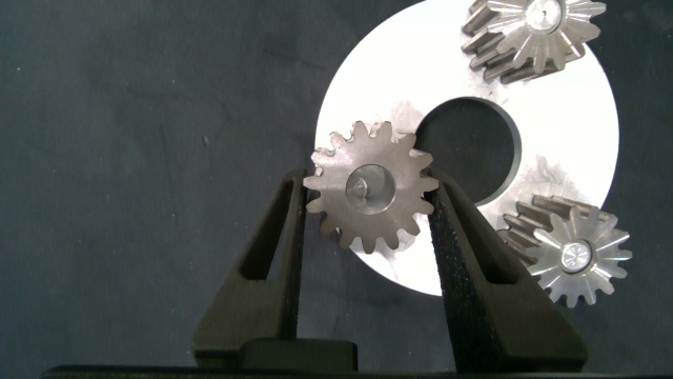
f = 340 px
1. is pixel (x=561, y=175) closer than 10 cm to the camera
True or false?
False.
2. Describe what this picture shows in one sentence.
A dark two-fingered gripper holds a metal gear over a pale ring-shaped plate with two other gears on it, all above a dark surface.
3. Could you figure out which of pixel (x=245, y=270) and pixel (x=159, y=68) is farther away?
Pixel (x=159, y=68).
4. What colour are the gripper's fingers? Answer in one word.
Black
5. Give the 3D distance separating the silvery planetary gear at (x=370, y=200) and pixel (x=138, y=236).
~12.7 cm.
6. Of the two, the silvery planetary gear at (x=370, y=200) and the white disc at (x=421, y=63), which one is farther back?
The white disc.
